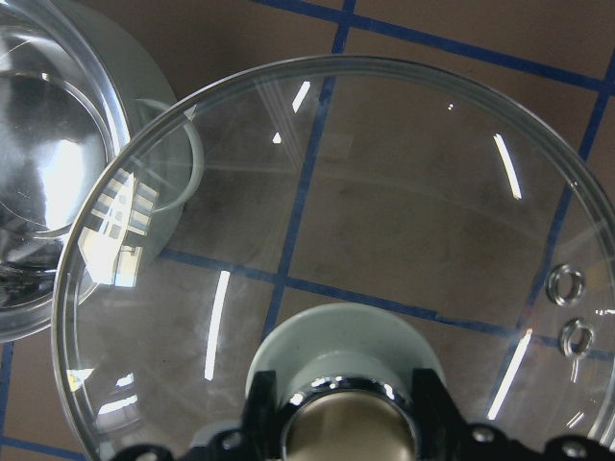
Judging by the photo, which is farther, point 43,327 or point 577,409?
point 43,327

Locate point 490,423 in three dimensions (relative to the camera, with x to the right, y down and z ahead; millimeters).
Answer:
(154, 170, 384)

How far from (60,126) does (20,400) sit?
0.286 metres

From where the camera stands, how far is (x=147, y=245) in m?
0.215

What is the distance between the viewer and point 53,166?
362 mm

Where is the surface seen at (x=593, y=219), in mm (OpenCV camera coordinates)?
(125, -4, 198)

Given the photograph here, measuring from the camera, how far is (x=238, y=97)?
0.197 meters

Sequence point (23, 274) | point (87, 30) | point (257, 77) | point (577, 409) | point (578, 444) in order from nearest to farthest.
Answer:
point (578, 444) → point (257, 77) → point (577, 409) → point (87, 30) → point (23, 274)

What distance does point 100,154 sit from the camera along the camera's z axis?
0.360 metres

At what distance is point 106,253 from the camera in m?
0.200

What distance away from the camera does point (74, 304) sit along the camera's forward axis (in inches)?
7.60

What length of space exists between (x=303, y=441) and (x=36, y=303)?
257 millimetres

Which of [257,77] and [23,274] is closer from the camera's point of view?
[257,77]

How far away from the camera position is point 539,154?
19.7 cm

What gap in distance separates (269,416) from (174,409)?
0.389 feet

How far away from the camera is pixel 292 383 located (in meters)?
0.138

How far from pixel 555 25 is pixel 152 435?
0.424 metres
